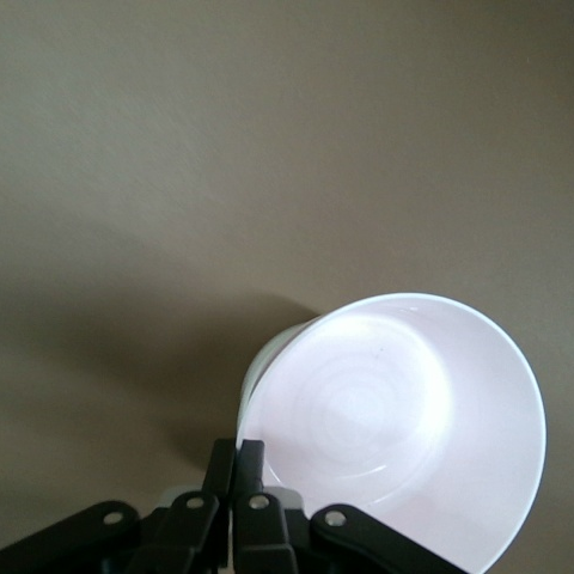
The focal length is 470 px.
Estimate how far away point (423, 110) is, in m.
0.295
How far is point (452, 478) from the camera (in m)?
0.196
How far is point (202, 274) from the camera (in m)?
0.273
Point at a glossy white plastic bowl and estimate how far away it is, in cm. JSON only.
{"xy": [395, 407], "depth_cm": 21.2}
